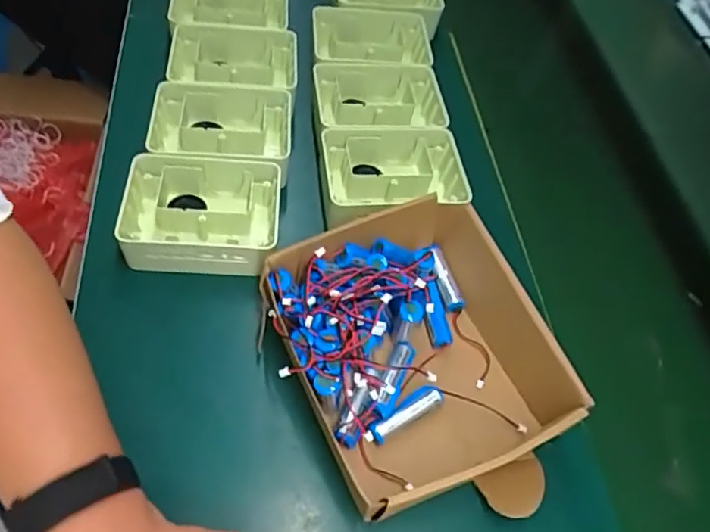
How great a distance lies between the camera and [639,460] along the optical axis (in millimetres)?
500

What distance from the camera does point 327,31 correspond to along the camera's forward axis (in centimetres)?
72.4

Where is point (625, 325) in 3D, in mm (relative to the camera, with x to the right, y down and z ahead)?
(466, 102, 1006)

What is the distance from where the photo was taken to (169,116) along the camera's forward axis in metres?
0.607

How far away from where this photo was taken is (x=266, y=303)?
1.572 ft

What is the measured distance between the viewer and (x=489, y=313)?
0.530m

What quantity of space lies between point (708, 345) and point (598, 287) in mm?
192

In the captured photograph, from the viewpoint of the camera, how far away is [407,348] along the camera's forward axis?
0.490m

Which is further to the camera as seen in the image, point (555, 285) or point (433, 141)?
point (555, 285)

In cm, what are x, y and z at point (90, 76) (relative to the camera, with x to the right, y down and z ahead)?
(-56.8, -40.8, 118.2)

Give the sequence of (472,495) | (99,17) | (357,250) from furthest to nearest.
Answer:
(99,17), (357,250), (472,495)

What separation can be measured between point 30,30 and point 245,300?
0.964 meters

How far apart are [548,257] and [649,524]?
0.682 metres

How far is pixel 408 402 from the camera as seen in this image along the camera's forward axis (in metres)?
0.466

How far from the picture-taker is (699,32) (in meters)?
0.904

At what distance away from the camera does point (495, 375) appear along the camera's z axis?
506 mm

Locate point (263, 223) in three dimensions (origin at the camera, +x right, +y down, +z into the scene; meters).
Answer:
(-0.096, -0.044, 0.583)

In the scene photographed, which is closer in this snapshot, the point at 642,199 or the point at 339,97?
the point at 339,97

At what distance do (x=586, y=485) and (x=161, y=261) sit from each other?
1.343 ft

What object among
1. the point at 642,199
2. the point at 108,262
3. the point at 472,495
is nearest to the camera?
the point at 472,495

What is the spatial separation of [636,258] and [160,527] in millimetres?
905

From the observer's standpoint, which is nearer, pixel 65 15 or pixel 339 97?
pixel 339 97

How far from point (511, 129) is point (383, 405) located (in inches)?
29.62
